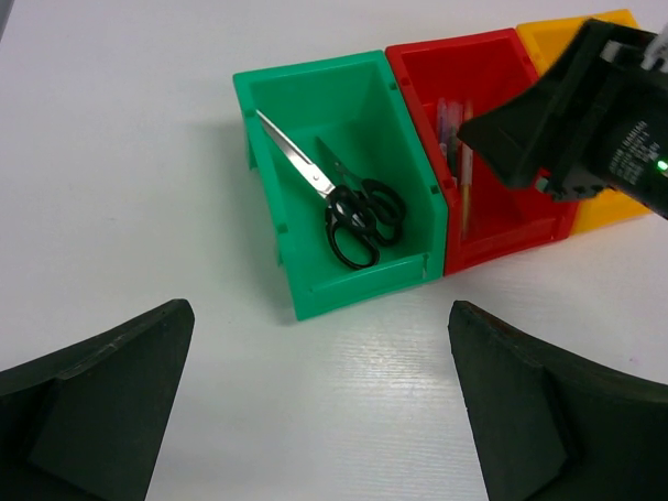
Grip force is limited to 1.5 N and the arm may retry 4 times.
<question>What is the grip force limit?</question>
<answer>1.5 N</answer>
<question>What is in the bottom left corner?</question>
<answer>It is a black gripper finger.</answer>
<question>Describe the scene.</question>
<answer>Three open plastic bins in green, red and yellow sit side by side on a white surface. The green one holds two pairs of scissors, and the red one holds some slim pen-like items. Black gripper fingers show at the bottom, and a black device partly covers the bins at the upper right.</answer>
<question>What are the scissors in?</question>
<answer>The scissors are in the green bin.</answer>
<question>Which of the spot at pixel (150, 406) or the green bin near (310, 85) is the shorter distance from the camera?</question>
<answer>The spot at pixel (150, 406).</answer>
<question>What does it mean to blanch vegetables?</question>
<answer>Boil briefly, then chill in ice water</answer>
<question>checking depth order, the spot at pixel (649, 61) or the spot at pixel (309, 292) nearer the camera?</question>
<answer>The spot at pixel (649, 61).</answer>
